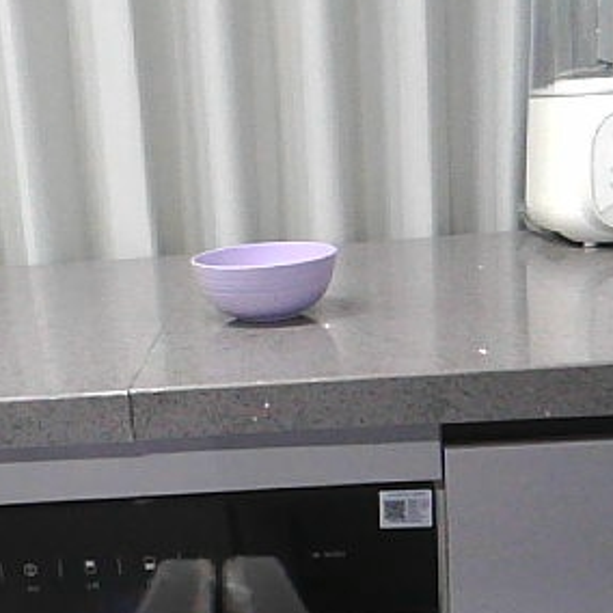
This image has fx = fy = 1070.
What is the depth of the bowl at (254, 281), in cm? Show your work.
Actual size ≈ 11.4 cm
Edges: (199, 281), (329, 281)
Size in pixels = 329 − 199 = 130 px
Depth = focal length × actual size / size in pixels = 1070 × 11.4 / 130 = 93.8 cm
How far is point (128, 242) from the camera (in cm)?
140.7
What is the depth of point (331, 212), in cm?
137.3
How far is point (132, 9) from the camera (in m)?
1.321
